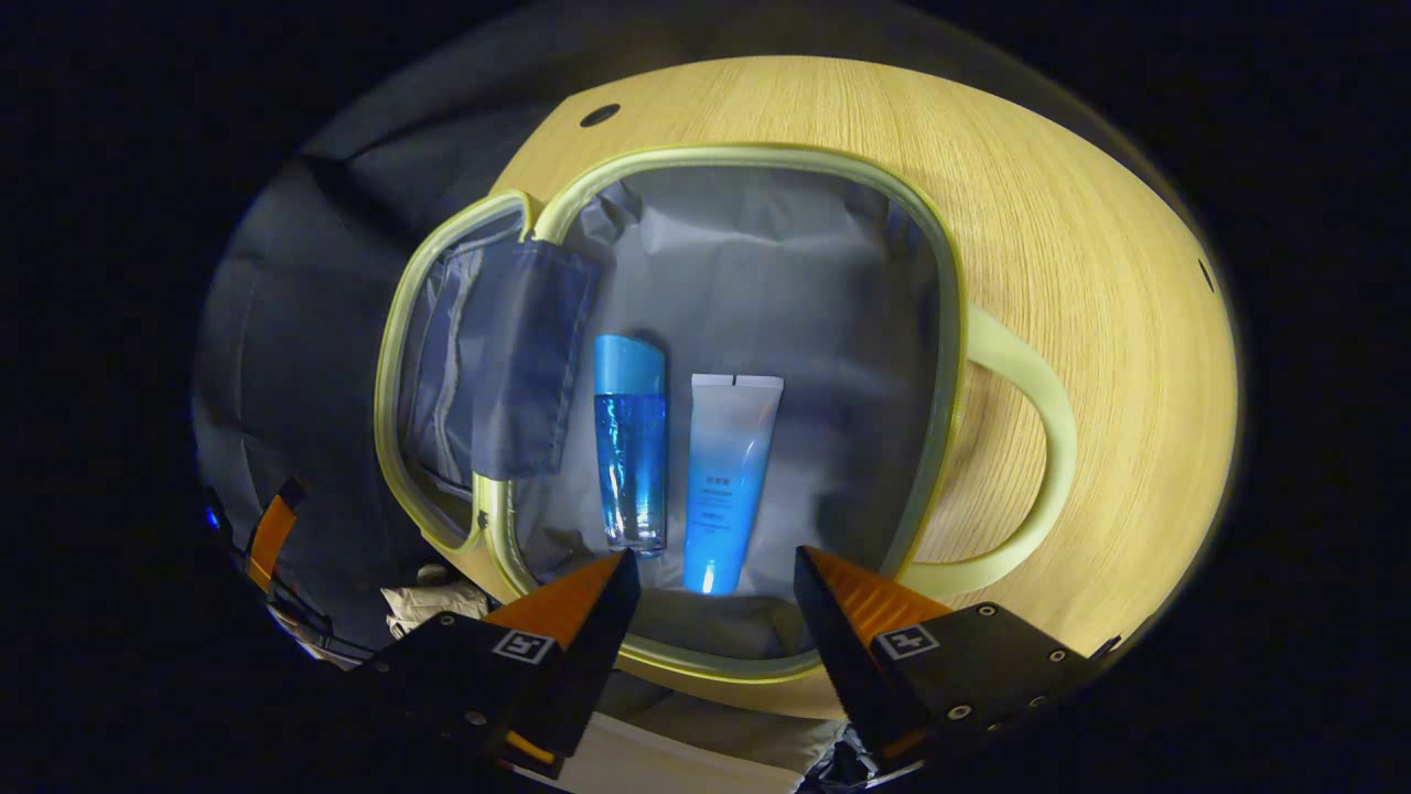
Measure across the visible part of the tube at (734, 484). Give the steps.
Physical size ~ 3.9 cm
Edges: (688, 482), (761, 486)
Size in pixels = sqrt((761 - 688)**2 + (486 - 482)**2) = 73 px
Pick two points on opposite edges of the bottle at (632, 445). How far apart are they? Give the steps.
Physical size ~ 3.9 cm
Edges: (596, 447), (666, 445)
Size in pixels = sqrt((666 - 596)**2 + (447 - 445)**2) = 70 px
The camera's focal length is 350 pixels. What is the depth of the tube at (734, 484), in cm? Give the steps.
Depth = focal length * physical size / size in pixels = 350 * 3.9 / 73 = 18.7 cm
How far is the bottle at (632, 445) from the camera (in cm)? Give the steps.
Depth = focal length * physical size / size in pixels = 350 * 3.9 / 70 = 19.5 cm
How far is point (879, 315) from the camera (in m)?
0.152
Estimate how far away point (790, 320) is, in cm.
18.0
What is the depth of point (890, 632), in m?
0.062
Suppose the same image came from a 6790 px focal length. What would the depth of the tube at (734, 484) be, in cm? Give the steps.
Depth = focal length * physical size / size in pixels = 6790 * 3.9 / 73 = 362.8 cm
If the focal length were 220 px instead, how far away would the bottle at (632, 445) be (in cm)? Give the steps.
Depth = focal length * physical size / size in pixels = 220 * 3.9 / 70 = 12.3 cm
